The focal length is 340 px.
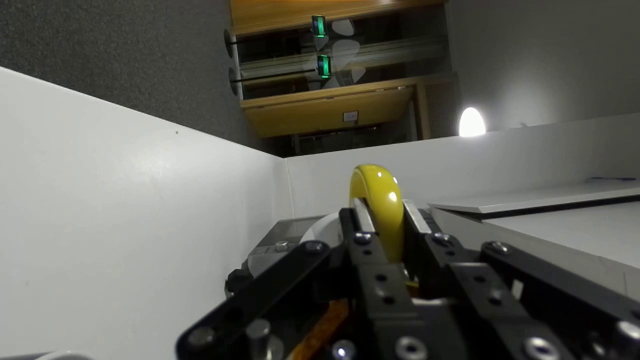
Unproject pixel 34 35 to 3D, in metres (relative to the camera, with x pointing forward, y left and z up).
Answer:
(1.352, 1.108, 0.570)

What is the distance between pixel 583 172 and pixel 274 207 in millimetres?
1385

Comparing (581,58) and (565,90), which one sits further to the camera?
(565,90)

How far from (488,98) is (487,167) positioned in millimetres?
2100

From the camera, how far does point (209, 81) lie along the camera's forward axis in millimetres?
3272

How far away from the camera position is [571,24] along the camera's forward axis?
7.129 feet

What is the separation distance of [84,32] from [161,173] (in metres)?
1.646

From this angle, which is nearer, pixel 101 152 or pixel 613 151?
pixel 101 152

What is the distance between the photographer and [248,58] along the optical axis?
449.4 cm

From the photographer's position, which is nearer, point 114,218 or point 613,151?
point 114,218

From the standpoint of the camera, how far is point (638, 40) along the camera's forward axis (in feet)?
5.681

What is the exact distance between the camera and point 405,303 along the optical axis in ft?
0.273

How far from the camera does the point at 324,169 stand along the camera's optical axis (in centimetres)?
158.9

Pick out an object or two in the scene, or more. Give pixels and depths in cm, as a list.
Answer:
- curved yellow handle (382, 187): 16.2 cm

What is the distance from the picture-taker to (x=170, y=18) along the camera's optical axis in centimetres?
258.5

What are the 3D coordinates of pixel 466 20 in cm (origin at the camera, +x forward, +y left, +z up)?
(365.9, -161.8, 170.4)

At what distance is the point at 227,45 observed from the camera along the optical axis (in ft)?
13.098

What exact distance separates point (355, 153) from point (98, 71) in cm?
133.9
